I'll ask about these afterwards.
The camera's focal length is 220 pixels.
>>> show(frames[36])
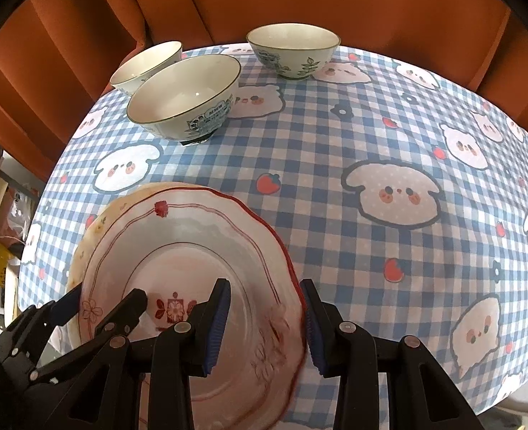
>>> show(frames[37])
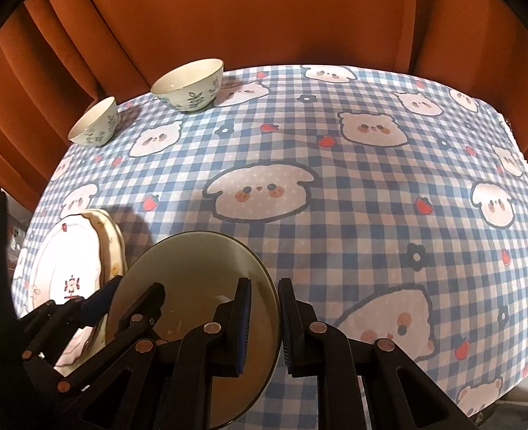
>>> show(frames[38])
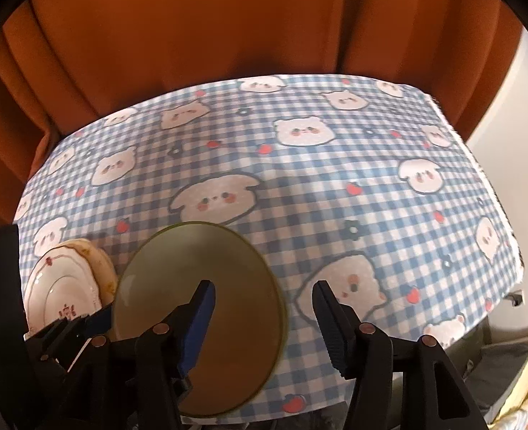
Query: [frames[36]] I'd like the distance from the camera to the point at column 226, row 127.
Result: The camera is 24.7 centimetres from the point at column 226, row 127.
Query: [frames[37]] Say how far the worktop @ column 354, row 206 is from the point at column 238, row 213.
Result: About 11.9 centimetres, straight-line.
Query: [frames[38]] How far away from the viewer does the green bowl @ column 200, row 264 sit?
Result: Around 14.6 centimetres.
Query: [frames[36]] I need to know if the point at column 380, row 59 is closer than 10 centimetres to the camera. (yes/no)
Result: No.
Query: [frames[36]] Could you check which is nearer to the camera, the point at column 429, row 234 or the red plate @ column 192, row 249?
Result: The red plate @ column 192, row 249 sits closer.
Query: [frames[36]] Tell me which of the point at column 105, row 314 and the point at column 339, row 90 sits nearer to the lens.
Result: The nearer one is the point at column 105, row 314.
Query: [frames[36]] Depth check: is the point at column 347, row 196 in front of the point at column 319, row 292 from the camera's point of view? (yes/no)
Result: No.
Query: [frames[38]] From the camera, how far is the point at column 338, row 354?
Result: Somewhere near 7.0 centimetres.
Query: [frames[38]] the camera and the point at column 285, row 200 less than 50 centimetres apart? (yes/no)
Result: Yes.
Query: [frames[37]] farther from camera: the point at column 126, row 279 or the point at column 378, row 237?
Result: The point at column 378, row 237 is deeper.
